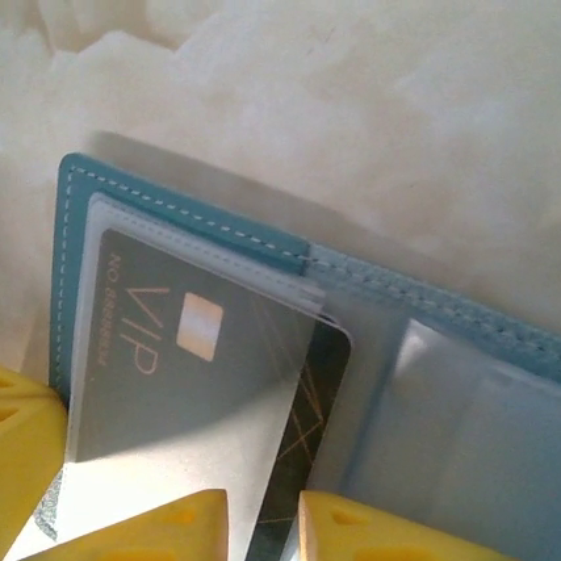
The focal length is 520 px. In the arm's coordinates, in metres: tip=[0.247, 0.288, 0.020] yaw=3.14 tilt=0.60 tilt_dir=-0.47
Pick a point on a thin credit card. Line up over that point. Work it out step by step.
Thin credit card: pixel (197, 397)
Going straight down, the gripper lands at: (270, 512)
Offset right in the picture: about -0.015 m
Offset up in the picture: about 0.019 m
Picture right, in the arm's axes = (cos(yaw), sin(yaw)) = (cos(3.14), sin(3.14)) = (-1.000, 0.002)
Picture up, in the arm's axes = (-sin(yaw), cos(yaw)) = (-0.002, -1.000)
Move = offset right * picture right + offset up * picture up = -0.015 * (-1.000, 0.002) + 0.019 * (-0.002, -1.000) = (0.015, -0.019) m
Goal = tip + move = (0.247, 0.288) + (0.015, -0.019) = (0.262, 0.269) m
Distance to move = sqrt(0.015^2 + (-0.019)^2) = 0.024 m
Lined up before the move (within 0.02 m)? 0.024 >= 0.02, so no
